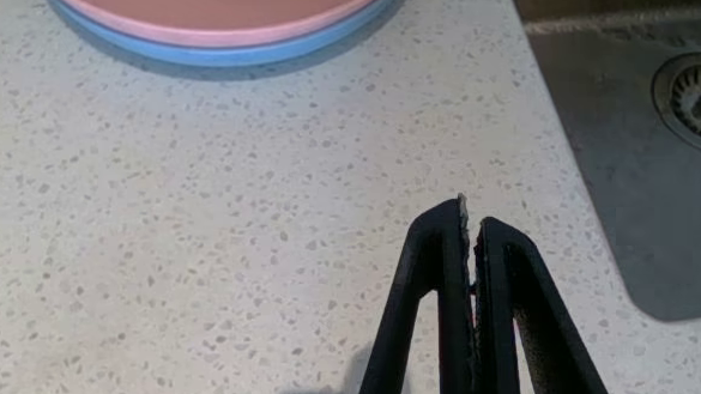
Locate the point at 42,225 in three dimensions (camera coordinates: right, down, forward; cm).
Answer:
(-11.3, 1.1, 29.7)

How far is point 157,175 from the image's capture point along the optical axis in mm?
312

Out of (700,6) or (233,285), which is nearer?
(233,285)

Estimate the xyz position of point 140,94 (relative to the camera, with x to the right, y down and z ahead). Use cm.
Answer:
(-8.6, -4.2, 33.7)

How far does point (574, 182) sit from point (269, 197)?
0.122m

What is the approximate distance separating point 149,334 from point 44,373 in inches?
1.40

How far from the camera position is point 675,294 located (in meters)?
0.540

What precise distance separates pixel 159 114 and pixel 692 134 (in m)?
0.461

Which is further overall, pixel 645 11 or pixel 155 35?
pixel 645 11

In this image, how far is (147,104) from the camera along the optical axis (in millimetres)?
335

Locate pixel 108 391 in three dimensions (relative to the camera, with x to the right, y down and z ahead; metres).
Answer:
(-0.079, 0.064, 0.258)

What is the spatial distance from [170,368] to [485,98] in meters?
0.174

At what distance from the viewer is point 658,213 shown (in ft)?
1.897

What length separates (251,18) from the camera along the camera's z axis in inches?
14.29

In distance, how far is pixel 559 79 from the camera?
662mm

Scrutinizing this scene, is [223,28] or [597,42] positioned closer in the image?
[223,28]

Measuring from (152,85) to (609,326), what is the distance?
210 millimetres

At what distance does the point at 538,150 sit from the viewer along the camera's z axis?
0.325 meters

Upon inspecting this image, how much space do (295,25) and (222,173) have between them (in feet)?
0.220

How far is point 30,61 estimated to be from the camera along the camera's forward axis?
0.348 m

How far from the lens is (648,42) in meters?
0.689
